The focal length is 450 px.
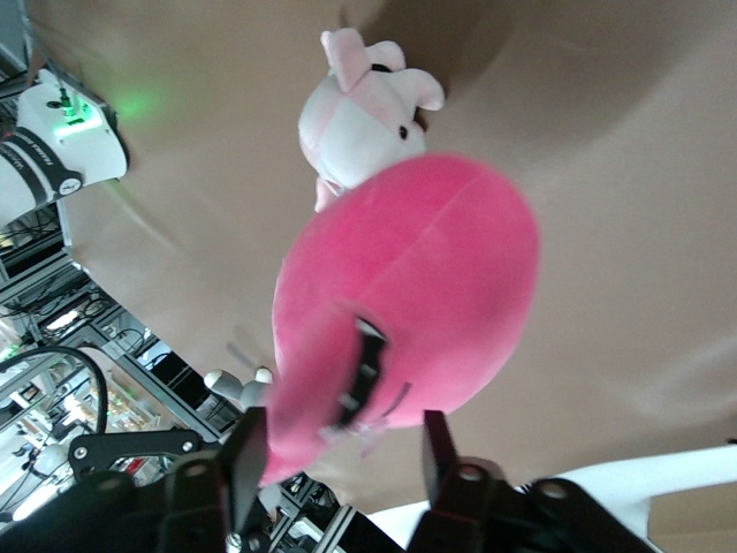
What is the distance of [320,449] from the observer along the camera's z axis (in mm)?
183

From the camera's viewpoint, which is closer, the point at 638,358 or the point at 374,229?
the point at 374,229

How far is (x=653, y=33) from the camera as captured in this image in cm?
34.0

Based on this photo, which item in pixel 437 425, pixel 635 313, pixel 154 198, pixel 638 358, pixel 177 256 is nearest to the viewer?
pixel 437 425

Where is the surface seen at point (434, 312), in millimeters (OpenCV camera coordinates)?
(30, 15, 211)

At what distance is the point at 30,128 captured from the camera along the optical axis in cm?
72.1

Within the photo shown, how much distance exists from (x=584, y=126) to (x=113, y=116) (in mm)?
768

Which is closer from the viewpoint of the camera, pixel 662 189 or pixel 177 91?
pixel 662 189

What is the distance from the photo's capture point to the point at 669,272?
44.3 cm

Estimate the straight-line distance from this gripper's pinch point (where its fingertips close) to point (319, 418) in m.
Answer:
0.02

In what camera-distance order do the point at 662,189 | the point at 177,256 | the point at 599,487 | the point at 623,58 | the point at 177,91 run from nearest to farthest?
the point at 623,58
the point at 662,189
the point at 177,91
the point at 599,487
the point at 177,256

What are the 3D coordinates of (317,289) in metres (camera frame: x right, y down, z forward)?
(-0.026, 0.004, 0.217)

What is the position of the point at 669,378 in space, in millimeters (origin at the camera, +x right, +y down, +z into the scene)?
(348, 113, 517)

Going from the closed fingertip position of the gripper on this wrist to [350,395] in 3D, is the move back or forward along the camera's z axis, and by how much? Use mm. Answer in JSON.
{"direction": "forward", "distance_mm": 26}

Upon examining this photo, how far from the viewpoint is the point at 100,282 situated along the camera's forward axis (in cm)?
140.7

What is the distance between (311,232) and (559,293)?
38.5cm

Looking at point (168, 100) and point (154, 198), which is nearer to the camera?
point (168, 100)

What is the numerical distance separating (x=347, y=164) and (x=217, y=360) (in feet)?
3.44

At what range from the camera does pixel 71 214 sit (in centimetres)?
117.4

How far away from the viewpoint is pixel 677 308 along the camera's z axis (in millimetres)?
461

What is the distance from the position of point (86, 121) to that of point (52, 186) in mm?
130

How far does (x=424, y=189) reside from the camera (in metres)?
0.23

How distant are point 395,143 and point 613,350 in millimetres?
378

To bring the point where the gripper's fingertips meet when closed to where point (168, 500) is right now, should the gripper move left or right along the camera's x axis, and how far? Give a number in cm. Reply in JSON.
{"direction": "left", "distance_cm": 3.8}

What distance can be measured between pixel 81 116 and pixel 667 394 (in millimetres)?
980

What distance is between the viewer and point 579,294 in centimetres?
51.2

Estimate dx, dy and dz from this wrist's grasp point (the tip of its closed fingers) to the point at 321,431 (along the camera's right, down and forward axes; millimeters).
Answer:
(-10, 0, 19)
